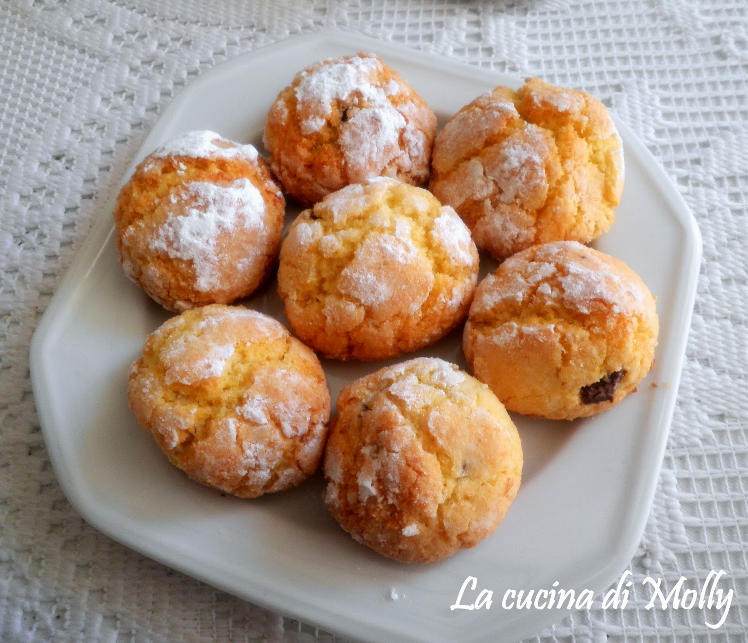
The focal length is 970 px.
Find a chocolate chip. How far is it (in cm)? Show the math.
Pixel: (602, 388)
Opposite edges: (582, 401), (625, 372)
Apparent span = √((625 − 582)² + (401 − 372)²) = 52 px
Physical span ≈ 1.3 cm
Distance from the camera = focal length × physical span ÷ apparent span = 970 × 1.3 ÷ 52 = 24.2 cm
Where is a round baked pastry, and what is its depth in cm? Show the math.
Pixel: (420, 461)
Opposite edges: (404, 561), (437, 359)
Apparent span = √((437 − 404)² + (561 − 359)²) = 205 px
Physical span ≈ 5.0 cm
Distance from the camera = focal length × physical span ÷ apparent span = 970 × 5.0 ÷ 205 = 23.7 cm
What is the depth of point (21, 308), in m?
0.291
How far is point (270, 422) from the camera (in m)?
0.240
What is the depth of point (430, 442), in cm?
23.3
